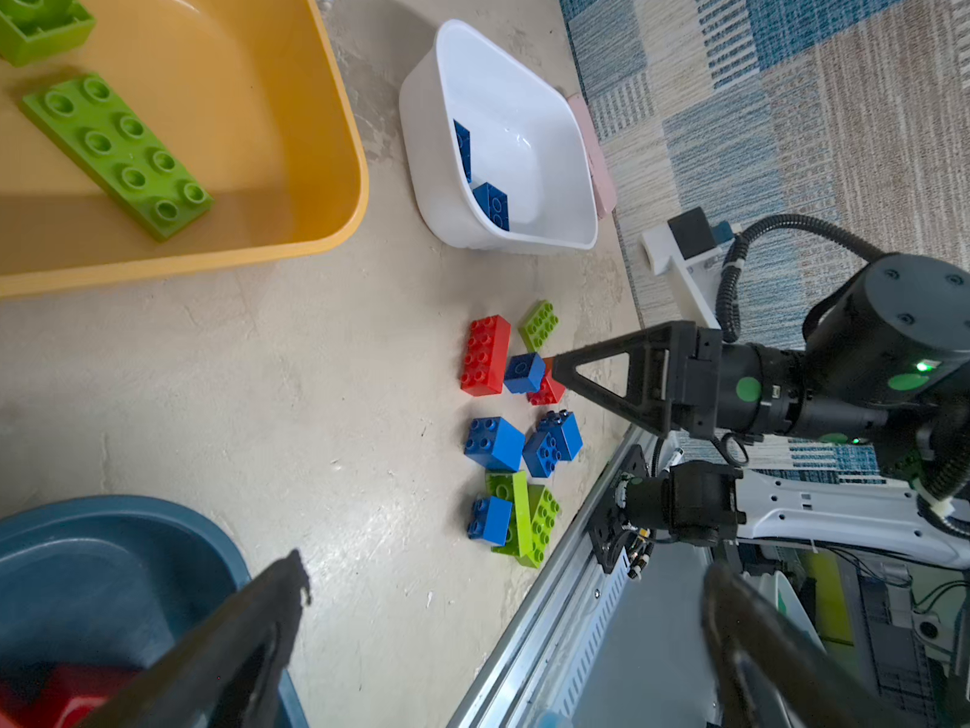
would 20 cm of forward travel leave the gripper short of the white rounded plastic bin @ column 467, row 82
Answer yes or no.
yes

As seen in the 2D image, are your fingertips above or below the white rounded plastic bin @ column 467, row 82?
In the 2D image, the fingertips are below the white rounded plastic bin @ column 467, row 82.

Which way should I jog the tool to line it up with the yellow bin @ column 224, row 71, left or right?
Left!

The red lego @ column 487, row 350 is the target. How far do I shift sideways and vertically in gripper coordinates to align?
Aligning the claw with the red lego @ column 487, row 350 in the tool frame takes 1.9 cm to the left and 6.8 cm down.

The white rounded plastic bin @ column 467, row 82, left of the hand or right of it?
That's left.

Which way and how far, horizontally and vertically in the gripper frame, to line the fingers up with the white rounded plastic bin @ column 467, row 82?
Move the gripper 3.8 cm to the left and 12.8 cm up.

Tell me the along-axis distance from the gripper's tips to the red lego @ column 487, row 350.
Still 25.3 cm.

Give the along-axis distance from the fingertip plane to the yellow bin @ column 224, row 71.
About 21.2 cm along the axis.

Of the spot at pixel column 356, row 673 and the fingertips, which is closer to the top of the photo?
The fingertips are nearer the top of the photo than the spot at pixel column 356, row 673.

